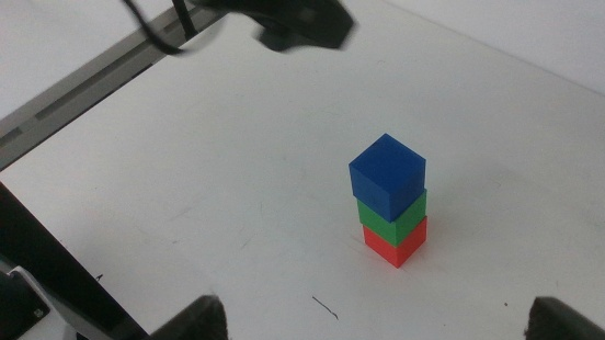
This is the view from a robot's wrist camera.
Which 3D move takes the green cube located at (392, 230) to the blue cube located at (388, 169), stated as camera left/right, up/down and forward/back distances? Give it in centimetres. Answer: 0.8 cm left, 5.7 cm up, 4.3 cm back
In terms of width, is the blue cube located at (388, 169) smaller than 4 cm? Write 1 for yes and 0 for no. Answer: 0
